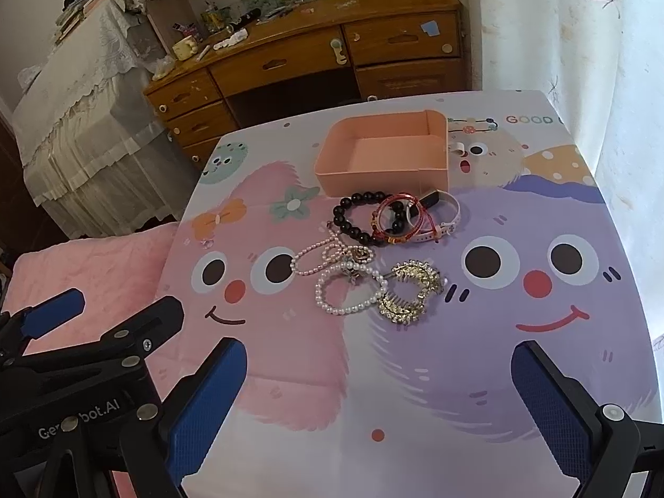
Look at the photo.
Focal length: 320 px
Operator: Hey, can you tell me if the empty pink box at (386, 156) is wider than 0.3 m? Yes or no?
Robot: no
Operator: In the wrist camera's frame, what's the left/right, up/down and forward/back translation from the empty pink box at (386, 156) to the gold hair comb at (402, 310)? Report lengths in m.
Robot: right 0.014 m, down 0.206 m and back 0.133 m
